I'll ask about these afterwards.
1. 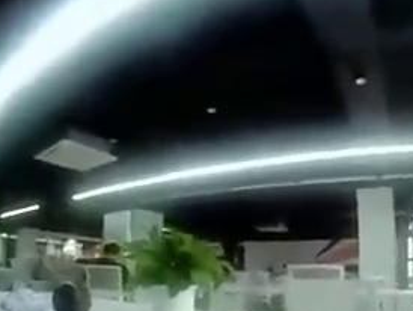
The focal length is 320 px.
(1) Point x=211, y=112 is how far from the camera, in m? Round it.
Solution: ~3.5 m.
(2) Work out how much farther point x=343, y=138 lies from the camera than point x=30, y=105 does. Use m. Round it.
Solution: ~0.6 m.
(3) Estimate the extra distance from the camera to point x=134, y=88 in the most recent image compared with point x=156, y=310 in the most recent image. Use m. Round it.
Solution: ~2.1 m.
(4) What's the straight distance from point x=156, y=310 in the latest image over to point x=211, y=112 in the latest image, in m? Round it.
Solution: ~2.7 m.
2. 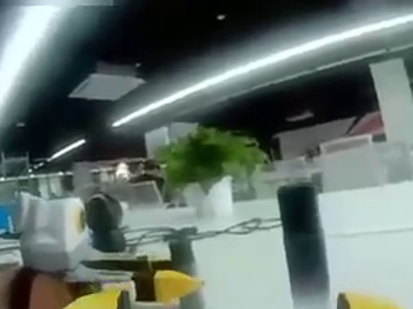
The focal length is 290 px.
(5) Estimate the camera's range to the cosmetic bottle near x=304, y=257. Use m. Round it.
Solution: ~0.2 m.
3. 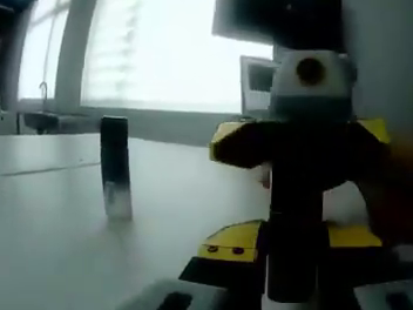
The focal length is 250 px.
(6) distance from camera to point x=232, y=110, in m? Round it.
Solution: ~1.4 m.
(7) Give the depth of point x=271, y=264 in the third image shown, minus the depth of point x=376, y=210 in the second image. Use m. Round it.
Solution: -0.5 m.
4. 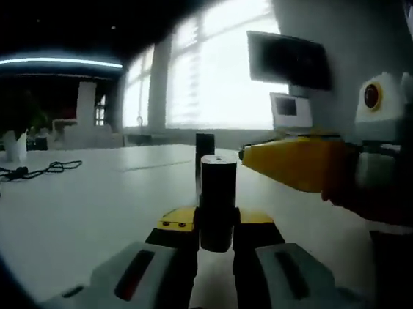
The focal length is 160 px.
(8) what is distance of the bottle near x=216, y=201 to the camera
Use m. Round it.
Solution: ~0.1 m.
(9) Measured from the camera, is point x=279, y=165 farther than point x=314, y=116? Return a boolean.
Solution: False
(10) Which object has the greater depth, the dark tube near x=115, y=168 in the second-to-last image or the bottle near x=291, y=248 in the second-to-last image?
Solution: The dark tube.
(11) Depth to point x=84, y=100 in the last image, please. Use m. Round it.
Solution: ~3.2 m.
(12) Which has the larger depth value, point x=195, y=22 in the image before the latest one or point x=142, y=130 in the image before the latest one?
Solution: Point x=142, y=130 in the image before the latest one.
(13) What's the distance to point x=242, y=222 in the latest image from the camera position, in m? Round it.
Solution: ~0.1 m.
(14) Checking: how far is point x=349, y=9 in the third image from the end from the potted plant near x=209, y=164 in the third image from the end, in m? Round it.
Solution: ~3.2 m.
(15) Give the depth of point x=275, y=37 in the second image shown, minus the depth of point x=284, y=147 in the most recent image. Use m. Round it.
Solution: 3.5 m.
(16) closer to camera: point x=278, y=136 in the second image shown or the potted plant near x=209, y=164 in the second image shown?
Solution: The potted plant near x=209, y=164 in the second image shown.
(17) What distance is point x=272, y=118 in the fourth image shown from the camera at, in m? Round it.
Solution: ~0.9 m.
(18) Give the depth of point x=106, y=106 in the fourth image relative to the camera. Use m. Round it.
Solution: ~4.2 m.
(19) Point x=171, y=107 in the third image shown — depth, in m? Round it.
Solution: ~1.6 m.
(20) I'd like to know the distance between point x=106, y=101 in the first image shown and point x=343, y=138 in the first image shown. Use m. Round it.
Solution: ~2.8 m.
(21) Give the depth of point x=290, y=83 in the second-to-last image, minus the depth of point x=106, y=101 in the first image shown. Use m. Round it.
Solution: -3.0 m.
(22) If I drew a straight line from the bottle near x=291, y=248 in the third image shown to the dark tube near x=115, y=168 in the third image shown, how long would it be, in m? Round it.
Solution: ~0.2 m.
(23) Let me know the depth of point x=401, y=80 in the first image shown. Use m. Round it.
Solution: ~2.7 m.
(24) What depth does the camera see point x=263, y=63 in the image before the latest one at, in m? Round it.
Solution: ~1.0 m.
